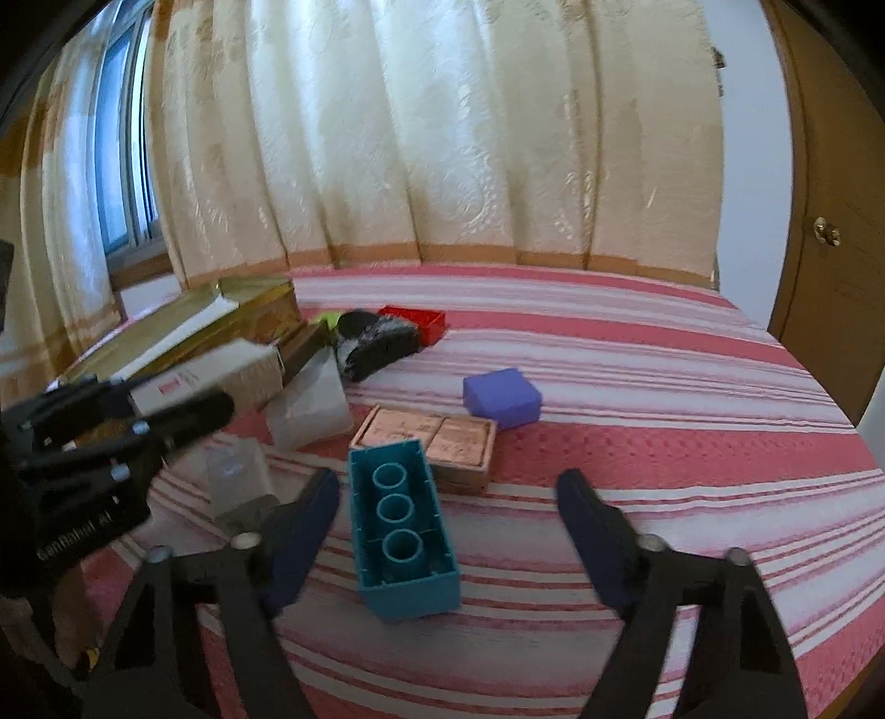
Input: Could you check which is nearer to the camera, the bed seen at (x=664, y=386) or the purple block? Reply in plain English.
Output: Of the two, the bed and the purple block, the one nearest the camera is the purple block.
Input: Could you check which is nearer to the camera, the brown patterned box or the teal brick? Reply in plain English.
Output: Of the two, the brown patterned box and the teal brick, the one nearest the camera is the teal brick.
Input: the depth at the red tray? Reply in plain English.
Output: Looking through the camera, the red tray is about 29.9 cm away.
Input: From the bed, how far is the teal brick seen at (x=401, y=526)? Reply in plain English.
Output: Measured point to point, the bed and the teal brick are 23.0 cm apart.
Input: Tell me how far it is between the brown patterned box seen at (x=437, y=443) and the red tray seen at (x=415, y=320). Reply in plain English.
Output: The direct distance between the brown patterned box and the red tray works out to 15.3 cm.
